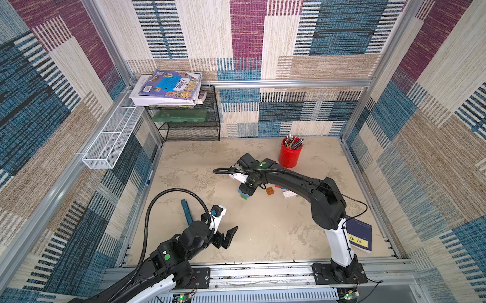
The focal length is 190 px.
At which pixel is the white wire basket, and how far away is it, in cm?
(103, 154), 71.1 cm
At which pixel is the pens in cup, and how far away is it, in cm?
(293, 142), 104.0 cm
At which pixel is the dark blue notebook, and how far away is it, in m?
(360, 234), 0.847 m
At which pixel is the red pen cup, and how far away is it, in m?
(291, 147), 1.042 m
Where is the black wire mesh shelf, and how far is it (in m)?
(199, 121), 0.961 m
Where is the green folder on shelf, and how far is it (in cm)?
(158, 115), 102.7 cm
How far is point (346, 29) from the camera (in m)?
0.795
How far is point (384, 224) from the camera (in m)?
0.930
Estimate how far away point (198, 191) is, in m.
0.997
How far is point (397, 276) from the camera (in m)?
0.757
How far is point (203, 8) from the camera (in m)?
0.721
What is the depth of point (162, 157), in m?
1.143
